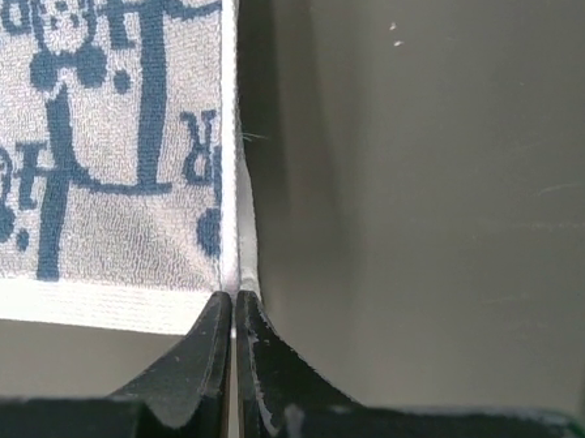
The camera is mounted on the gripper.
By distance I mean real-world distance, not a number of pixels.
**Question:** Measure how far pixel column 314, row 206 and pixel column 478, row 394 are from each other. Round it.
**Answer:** 8 centimeters

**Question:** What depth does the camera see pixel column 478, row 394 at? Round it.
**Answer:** 18 centimeters

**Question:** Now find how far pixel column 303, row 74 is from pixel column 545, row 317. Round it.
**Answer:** 11 centimeters

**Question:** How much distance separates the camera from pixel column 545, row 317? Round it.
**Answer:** 17 centimeters

